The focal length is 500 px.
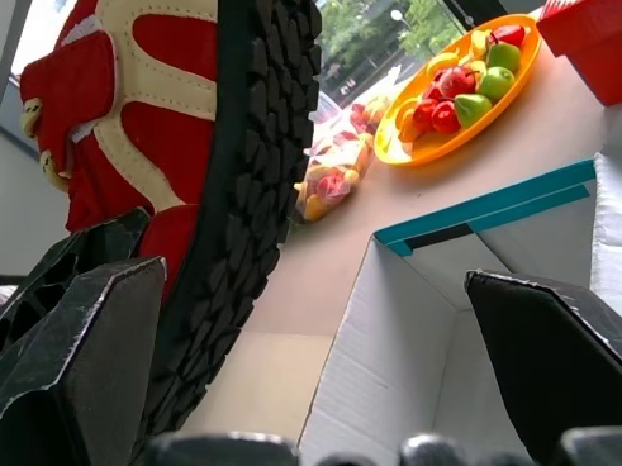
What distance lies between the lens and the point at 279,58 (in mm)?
122

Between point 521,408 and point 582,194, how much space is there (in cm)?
16.5

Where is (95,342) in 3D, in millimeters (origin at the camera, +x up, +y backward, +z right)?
(-15, -64, -29)

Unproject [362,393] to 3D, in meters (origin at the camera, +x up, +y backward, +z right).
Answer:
(-0.087, -0.271, 0.028)

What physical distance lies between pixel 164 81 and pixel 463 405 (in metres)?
0.259

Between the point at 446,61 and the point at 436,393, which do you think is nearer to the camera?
the point at 436,393

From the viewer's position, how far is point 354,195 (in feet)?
2.145

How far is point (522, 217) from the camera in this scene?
251mm

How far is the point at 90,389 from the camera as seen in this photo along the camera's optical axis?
2.42 inches

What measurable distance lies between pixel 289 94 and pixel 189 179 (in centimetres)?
3.5

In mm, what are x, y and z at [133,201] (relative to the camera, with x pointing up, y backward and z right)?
(8, -124, -44)

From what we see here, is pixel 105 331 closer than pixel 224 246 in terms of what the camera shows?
Yes

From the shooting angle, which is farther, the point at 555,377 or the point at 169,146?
the point at 169,146

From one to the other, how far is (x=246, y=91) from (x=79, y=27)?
1.92 inches

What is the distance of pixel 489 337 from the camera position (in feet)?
0.316

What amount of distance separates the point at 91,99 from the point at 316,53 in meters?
0.061

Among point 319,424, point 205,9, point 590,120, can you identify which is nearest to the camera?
point 205,9

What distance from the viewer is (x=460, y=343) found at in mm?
324

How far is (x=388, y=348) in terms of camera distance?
292 mm

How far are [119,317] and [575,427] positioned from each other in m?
0.067

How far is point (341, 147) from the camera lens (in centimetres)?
65.8

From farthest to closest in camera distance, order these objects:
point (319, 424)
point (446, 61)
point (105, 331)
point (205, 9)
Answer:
point (446, 61), point (319, 424), point (205, 9), point (105, 331)

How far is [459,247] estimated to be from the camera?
0.945 feet
